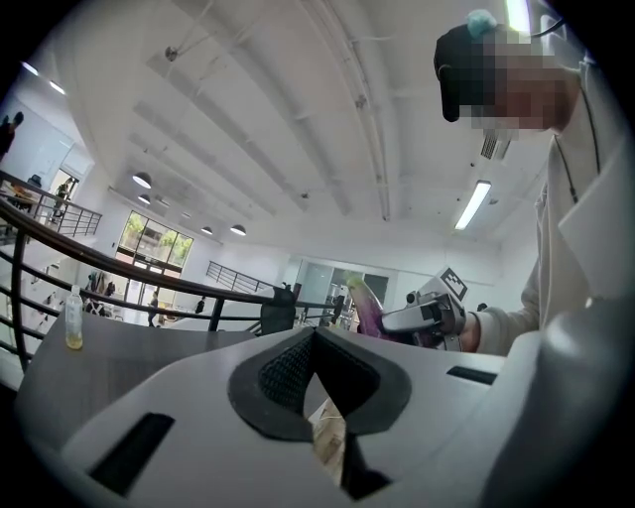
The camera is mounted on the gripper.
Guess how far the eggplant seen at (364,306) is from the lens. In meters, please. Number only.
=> 0.198
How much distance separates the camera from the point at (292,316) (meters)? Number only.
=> 1.510
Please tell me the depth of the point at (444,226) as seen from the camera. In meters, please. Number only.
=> 2.933
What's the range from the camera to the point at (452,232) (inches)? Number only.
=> 108.8
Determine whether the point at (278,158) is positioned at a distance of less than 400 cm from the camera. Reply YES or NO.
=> YES.
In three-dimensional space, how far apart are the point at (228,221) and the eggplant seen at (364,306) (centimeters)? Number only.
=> 791.1
